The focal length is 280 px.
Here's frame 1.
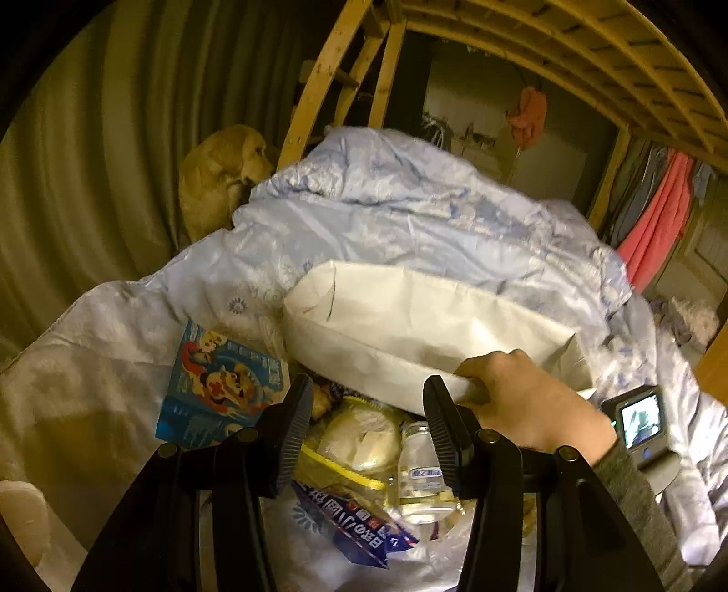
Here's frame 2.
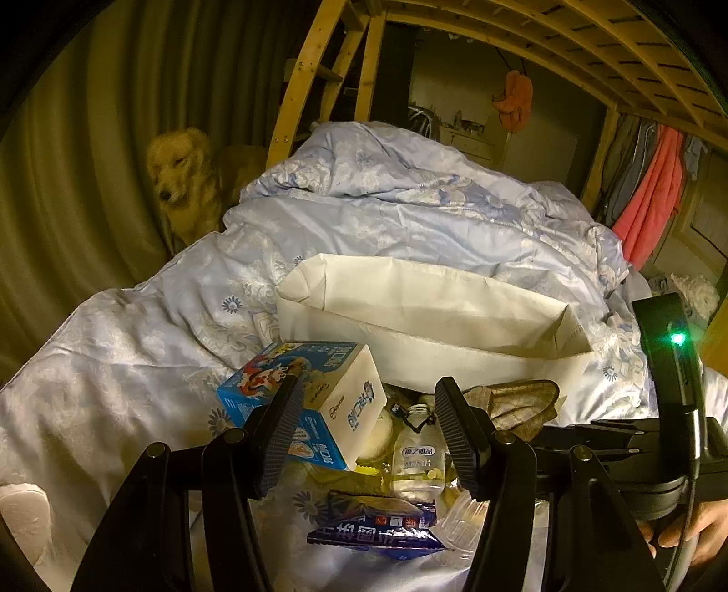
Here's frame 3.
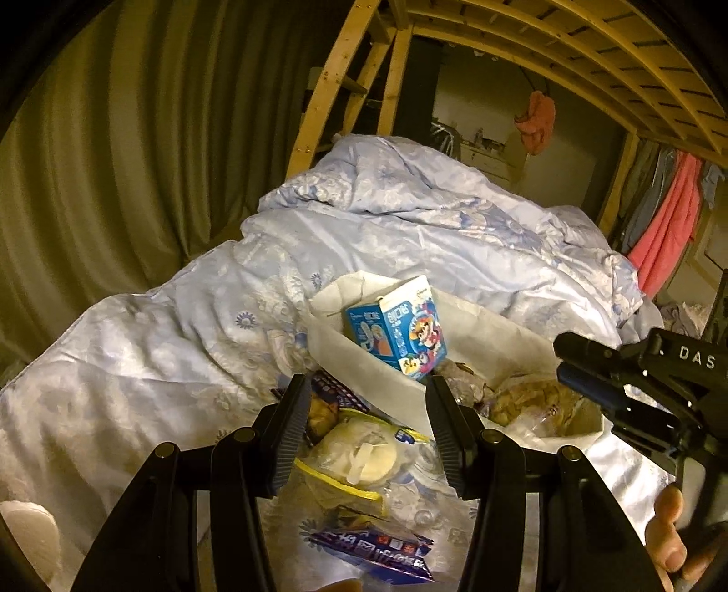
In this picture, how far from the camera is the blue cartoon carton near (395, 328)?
28.4 centimetres.

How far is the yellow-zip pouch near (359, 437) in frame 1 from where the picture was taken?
21.5 centimetres.

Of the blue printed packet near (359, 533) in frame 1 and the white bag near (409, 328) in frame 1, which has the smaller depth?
The blue printed packet.

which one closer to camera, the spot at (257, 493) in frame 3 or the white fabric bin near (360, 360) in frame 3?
The spot at (257, 493) in frame 3.

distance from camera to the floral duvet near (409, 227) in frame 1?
57.7 centimetres.

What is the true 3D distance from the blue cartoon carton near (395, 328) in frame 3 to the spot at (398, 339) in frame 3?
1.2 centimetres.

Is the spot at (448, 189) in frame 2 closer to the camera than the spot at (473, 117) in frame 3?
Yes.

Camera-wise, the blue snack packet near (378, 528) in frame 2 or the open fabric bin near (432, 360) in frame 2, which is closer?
The blue snack packet.

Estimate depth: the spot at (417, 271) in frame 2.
37.2 centimetres.

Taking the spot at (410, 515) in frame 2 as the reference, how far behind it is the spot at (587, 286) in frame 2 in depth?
32.8 centimetres.

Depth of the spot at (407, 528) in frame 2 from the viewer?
12.1 centimetres.

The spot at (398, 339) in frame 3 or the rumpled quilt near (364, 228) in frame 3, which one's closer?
The spot at (398, 339) in frame 3.

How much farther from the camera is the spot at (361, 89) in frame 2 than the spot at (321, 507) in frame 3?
71.6 centimetres.

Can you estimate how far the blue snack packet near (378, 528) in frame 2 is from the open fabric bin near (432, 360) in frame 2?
13.9 centimetres.

